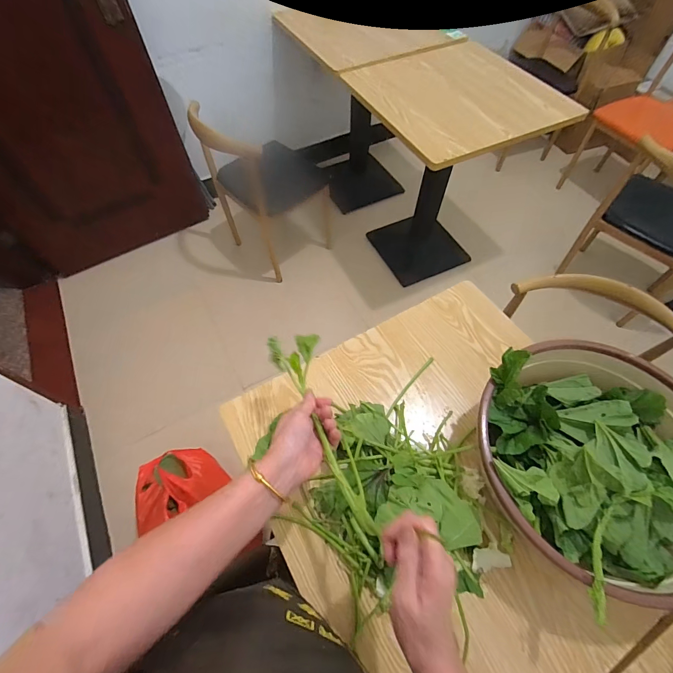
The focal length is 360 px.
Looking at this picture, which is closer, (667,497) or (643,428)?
(667,497)

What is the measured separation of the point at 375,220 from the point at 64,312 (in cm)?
146.4

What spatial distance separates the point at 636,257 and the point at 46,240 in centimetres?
248.0

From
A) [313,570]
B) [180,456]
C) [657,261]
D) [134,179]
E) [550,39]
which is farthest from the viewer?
[550,39]

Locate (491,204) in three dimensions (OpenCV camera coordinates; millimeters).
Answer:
(917, -779, 2096)

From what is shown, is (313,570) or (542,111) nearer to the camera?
(313,570)

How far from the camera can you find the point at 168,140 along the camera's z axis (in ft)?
4.944

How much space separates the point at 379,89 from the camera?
1.176 meters

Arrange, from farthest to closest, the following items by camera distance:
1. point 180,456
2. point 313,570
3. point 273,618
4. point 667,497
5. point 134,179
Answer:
1. point 134,179
2. point 180,456
3. point 313,570
4. point 667,497
5. point 273,618

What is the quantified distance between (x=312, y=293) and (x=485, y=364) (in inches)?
43.72

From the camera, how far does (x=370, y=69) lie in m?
1.236

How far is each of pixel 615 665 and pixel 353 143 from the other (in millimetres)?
1998

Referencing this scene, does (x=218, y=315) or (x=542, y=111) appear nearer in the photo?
(x=542, y=111)

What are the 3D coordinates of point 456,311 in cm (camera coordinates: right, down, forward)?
(25.0, -5.3, 74.3)

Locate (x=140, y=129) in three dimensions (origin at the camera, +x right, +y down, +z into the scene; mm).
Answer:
(-791, -838, 1437)

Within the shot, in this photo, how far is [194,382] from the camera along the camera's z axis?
1.588m

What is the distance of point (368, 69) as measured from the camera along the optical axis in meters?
1.240

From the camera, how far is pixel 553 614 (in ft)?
1.572

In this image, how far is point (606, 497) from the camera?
17.21 inches

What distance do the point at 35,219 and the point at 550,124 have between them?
6.229 feet

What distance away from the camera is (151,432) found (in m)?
1.509

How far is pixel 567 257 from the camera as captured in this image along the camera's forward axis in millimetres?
1480
